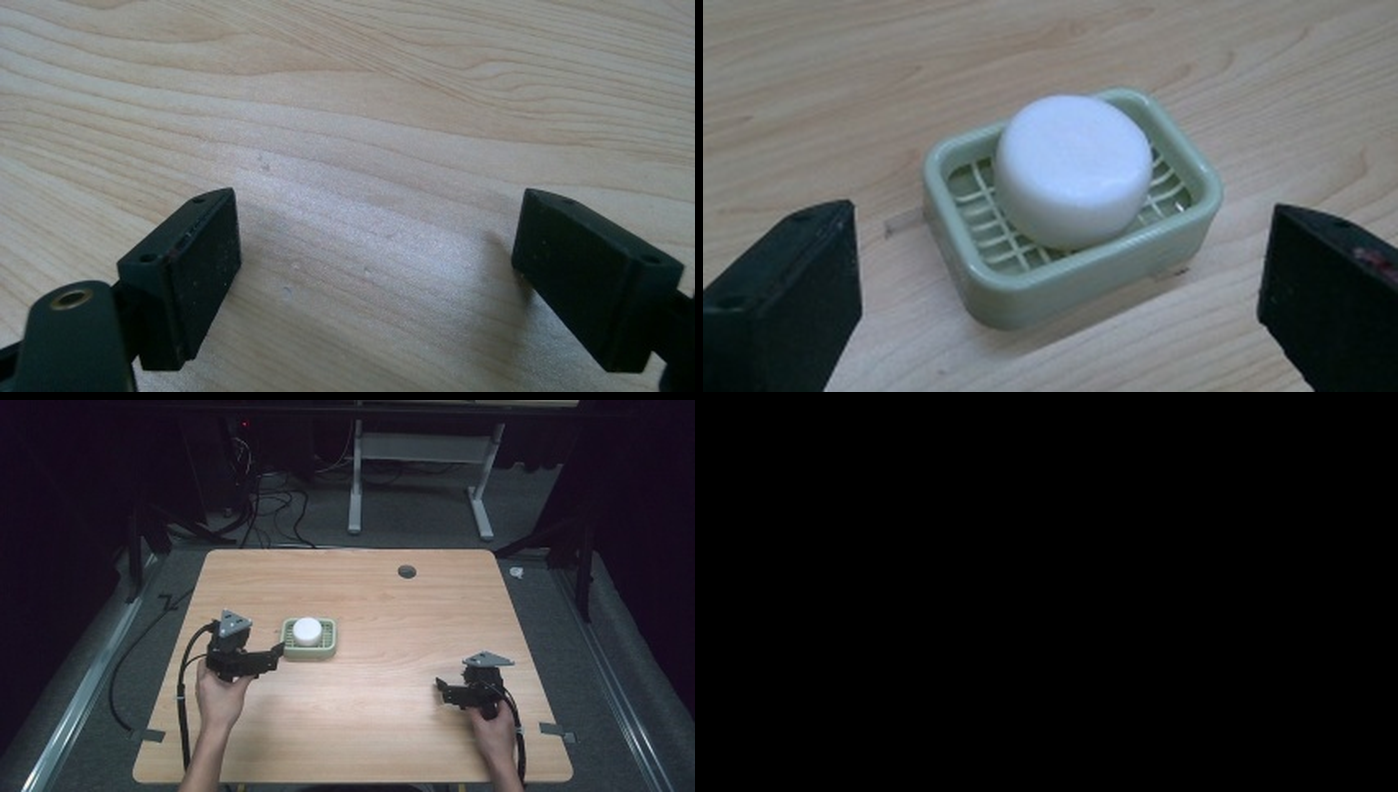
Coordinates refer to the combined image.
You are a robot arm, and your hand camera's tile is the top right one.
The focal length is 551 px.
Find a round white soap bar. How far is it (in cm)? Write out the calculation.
Position in the image: (1075, 167)
Edge pixels: (994, 173), (1151, 173)
Size in the image = 1151 - 994 = 157 px
Physical size ≈ 6.4 cm
Distance = focal length · physical size / size in the image = 551 · 6.4 / 157 = 22.5 cm
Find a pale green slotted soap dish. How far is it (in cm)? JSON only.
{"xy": [1062, 276], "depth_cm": 21.7}
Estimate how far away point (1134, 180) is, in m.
0.220
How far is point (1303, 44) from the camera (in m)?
0.352
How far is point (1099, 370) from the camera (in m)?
0.226
